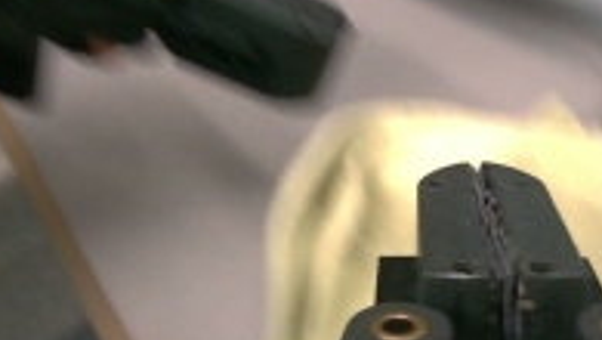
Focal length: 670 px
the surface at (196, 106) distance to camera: 25.6 centimetres
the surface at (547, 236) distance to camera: 7.6 centimetres
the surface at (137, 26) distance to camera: 16.1 centimetres
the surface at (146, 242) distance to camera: 21.5 centimetres
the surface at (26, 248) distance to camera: 23.5 centimetres
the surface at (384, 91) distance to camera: 22.2 centimetres
